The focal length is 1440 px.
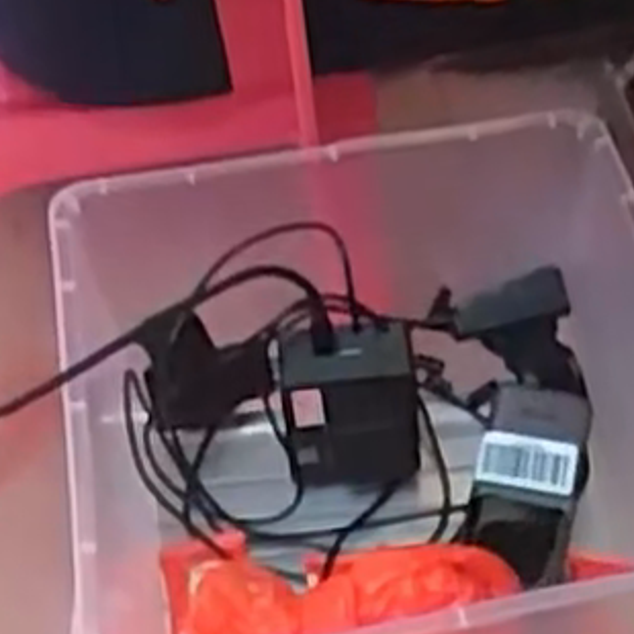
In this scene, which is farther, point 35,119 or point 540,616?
point 35,119

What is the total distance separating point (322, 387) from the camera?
2.507 ft

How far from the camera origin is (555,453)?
0.747 metres

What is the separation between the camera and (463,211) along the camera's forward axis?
81.7cm

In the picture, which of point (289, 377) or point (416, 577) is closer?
point (416, 577)

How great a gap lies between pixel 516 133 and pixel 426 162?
0.053 metres

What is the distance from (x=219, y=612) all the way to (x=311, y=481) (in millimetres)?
127

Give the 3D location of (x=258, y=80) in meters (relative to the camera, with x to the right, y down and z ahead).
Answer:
(-0.033, -0.135, 0.828)

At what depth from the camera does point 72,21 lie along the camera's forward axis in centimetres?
80.9

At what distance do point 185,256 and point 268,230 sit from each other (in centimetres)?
4.8

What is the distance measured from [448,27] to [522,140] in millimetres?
104

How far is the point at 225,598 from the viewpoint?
0.682 m

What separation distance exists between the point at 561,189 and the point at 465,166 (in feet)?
0.204

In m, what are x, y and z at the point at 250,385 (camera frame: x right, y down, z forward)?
(-0.037, 0.038, 0.824)

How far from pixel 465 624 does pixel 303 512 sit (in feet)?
0.723

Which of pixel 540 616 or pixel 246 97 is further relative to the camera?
pixel 246 97

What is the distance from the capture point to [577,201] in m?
0.820

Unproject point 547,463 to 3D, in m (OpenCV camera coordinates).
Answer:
(0.120, 0.076, 0.747)

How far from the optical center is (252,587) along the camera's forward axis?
0.686 m

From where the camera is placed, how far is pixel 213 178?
2.559 feet

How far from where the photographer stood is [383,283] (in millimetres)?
841
